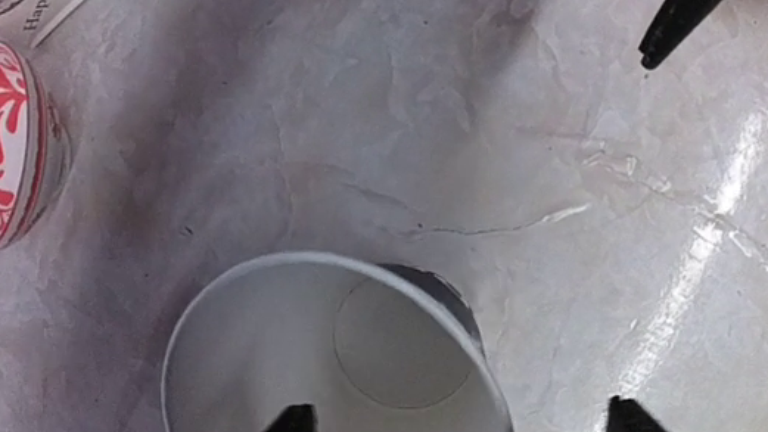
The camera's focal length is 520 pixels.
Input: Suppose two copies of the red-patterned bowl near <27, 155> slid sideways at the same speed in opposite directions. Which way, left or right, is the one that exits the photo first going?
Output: left
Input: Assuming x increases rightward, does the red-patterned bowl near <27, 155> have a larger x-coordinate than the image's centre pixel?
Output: no
